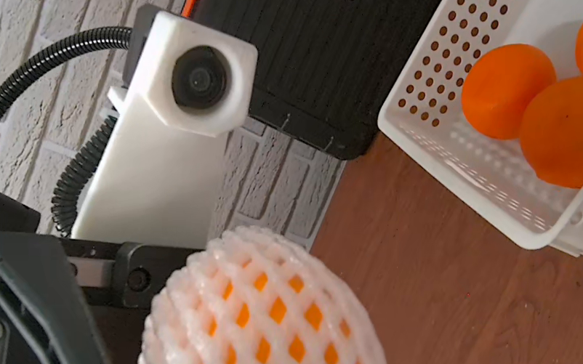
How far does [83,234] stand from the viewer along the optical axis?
0.18m

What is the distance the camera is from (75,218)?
0.598ft

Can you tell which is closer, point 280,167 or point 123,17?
point 123,17

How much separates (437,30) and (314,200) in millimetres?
339

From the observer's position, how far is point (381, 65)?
62.5cm

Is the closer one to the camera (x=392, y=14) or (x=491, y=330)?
(x=491, y=330)

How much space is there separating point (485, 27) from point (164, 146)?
0.41 meters

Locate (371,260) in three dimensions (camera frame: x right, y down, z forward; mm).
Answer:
(91, 86, 565)

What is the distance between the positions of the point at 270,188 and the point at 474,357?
0.41 m

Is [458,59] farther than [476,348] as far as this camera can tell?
Yes

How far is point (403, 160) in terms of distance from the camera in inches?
22.63

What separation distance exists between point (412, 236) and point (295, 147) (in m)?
0.28

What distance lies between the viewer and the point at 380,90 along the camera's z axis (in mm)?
634

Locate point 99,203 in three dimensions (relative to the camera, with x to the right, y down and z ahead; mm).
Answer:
(-71, 8, 179)

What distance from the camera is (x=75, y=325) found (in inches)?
4.67

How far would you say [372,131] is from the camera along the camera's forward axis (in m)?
0.65

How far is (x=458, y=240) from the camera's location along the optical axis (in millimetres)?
457
